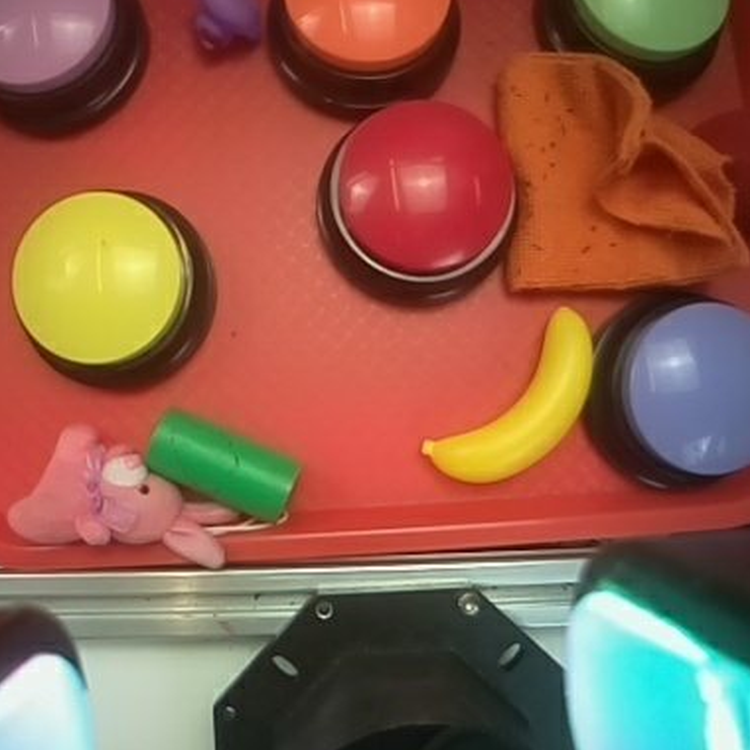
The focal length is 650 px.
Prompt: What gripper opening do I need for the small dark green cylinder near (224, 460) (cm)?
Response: 2.9 cm

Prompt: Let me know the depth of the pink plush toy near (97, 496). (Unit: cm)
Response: 25.8 cm

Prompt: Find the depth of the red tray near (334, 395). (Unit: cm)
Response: 28.3 cm

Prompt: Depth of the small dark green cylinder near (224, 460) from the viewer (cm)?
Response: 25.5 cm

